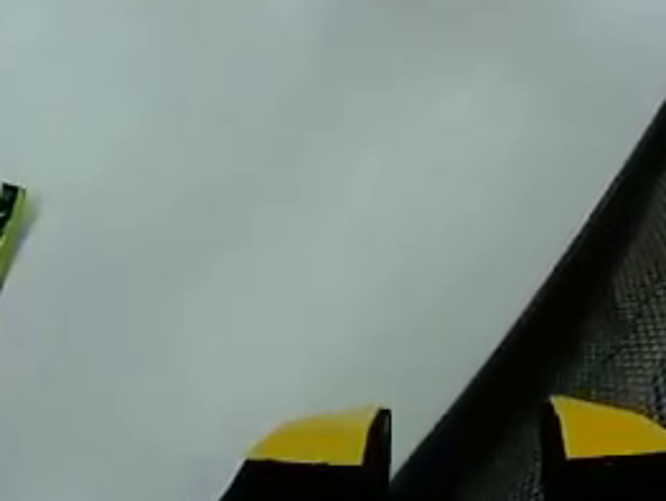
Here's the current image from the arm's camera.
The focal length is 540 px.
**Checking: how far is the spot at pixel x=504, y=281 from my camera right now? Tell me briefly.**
Somewhere near 6.6in.

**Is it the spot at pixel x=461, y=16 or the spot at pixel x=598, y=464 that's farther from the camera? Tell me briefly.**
My answer is the spot at pixel x=461, y=16.

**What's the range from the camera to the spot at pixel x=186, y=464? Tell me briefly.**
Around 6.5in.

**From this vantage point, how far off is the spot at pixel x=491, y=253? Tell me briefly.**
6.8in, roughly.

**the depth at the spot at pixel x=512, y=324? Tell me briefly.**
Its depth is about 6.4in.

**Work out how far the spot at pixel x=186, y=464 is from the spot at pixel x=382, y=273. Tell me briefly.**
It comes to 3.7in.

